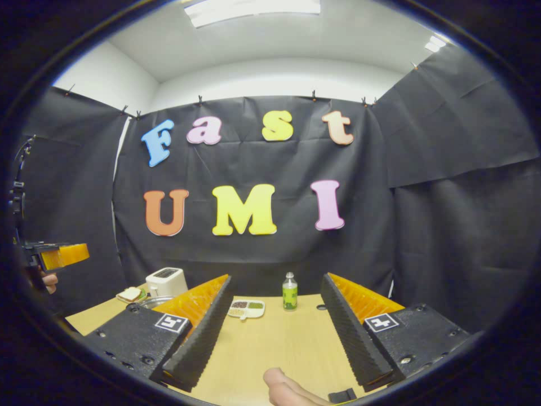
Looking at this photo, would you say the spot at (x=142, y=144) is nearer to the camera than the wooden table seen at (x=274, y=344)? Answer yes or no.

no

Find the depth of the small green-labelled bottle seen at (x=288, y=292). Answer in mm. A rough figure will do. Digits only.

649

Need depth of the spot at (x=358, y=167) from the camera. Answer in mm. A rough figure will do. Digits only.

1039

